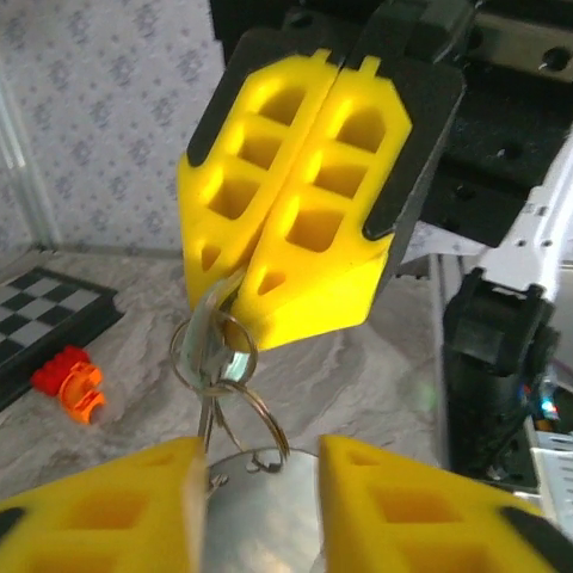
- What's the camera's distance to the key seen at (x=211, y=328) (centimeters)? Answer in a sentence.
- From the lens, the key seen at (x=211, y=328) is about 9.1cm away.
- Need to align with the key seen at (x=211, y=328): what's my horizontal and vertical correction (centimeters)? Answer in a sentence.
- Before approaching the key seen at (x=211, y=328), the arm must first move 0.9cm to the left and 2.5cm up.
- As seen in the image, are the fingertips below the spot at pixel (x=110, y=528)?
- No.
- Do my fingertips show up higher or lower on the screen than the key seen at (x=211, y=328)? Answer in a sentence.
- In the camera image, the fingertips appear lower than the key seen at (x=211, y=328).
